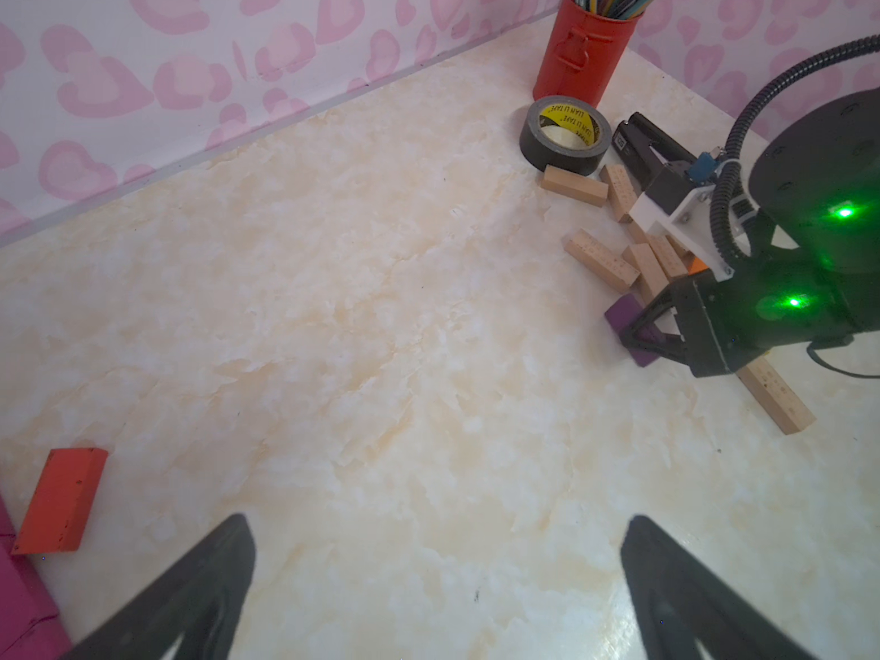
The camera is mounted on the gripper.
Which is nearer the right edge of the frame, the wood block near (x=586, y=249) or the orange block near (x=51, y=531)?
the wood block
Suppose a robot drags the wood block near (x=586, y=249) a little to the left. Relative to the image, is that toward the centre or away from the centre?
toward the centre
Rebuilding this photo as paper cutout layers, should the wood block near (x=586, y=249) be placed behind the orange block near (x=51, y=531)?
yes
